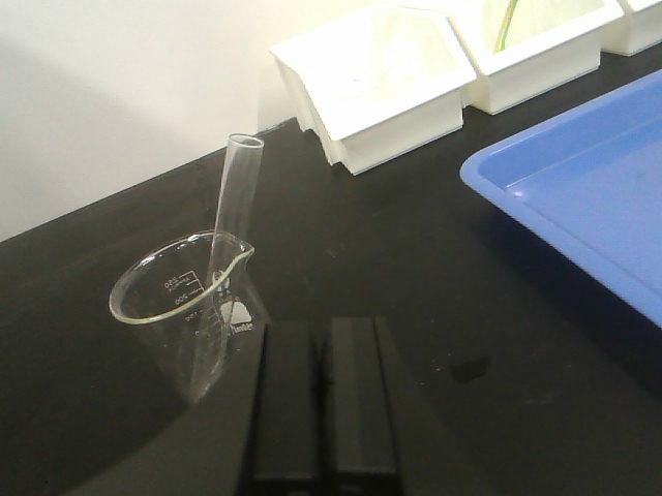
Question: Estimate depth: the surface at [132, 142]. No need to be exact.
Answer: 72 cm

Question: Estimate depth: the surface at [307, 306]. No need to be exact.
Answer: 38 cm

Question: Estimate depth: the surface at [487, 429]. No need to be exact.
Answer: 26 cm

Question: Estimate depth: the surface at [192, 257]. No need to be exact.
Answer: 32 cm

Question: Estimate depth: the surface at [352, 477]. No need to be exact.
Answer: 7 cm

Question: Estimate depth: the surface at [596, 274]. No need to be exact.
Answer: 27 cm

